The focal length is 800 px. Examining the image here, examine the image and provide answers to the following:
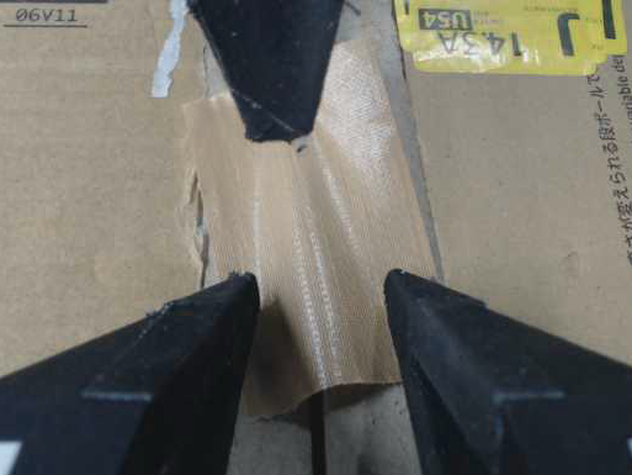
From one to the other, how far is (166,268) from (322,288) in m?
0.04

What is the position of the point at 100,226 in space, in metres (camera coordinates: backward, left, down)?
(-0.180, 0.048, -0.002)

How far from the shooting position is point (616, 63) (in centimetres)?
21.2

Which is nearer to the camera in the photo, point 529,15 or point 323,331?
point 323,331

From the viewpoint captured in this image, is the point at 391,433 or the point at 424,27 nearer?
the point at 391,433

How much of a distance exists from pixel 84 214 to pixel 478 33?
4.33 inches

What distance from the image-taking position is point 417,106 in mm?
197

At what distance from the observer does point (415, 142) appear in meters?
0.19

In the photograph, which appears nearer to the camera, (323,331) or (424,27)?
(323,331)

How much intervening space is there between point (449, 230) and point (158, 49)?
8.5 centimetres

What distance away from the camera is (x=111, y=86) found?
0.647 feet

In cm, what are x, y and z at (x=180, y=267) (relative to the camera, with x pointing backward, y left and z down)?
(-17.5, 3.0, 0.6)

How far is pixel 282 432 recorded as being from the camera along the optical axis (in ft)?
0.53

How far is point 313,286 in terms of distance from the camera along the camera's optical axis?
0.544ft

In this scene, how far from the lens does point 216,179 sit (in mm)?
182

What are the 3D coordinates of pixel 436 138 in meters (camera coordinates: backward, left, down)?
(-0.194, -0.029, -0.024)

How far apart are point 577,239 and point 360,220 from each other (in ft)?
0.17

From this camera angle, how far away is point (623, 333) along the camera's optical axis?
0.18 metres

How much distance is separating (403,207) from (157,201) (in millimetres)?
56

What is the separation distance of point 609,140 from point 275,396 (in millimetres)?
107

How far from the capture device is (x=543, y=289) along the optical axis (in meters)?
0.18
